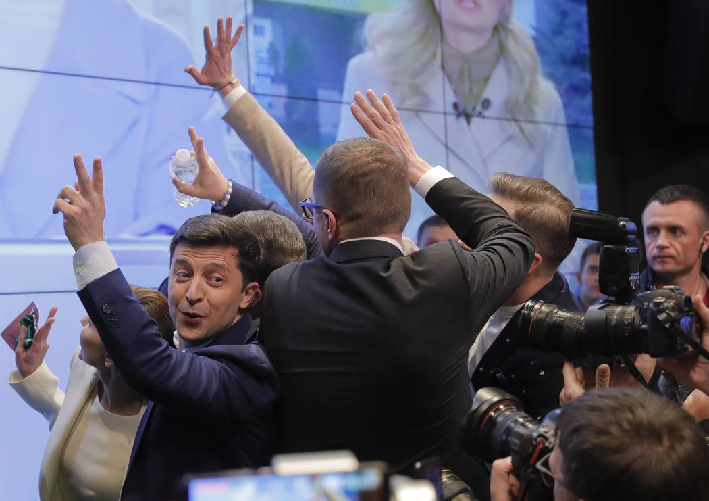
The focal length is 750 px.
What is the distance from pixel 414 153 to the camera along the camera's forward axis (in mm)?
1854

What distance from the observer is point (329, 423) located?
1.46 metres

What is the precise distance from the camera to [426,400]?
1488mm

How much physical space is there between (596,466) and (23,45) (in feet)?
10.5

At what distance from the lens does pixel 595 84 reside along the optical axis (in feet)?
17.3

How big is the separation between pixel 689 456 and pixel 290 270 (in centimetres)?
82

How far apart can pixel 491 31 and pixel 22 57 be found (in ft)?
9.14

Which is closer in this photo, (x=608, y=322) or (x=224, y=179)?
(x=608, y=322)

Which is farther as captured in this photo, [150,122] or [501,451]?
[150,122]

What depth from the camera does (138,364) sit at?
4.30 ft

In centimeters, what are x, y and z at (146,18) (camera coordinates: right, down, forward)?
(-102, -113, 364)

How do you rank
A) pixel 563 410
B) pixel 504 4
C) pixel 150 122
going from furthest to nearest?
1. pixel 504 4
2. pixel 150 122
3. pixel 563 410

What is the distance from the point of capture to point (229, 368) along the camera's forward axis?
144cm

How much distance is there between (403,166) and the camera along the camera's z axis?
5.12ft

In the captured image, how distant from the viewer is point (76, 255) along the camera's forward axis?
4.48 feet

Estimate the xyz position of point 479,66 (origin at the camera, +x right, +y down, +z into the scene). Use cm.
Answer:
(79, -116, 471)

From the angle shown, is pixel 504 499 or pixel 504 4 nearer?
pixel 504 499

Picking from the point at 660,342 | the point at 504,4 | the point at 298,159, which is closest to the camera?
the point at 660,342

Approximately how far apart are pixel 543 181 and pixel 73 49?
2.46m

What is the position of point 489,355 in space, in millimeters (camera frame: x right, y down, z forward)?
(338, 261, 1857)

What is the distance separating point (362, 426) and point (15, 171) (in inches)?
97.4

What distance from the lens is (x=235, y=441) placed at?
1.49 m

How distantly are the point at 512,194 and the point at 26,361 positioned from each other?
4.84ft
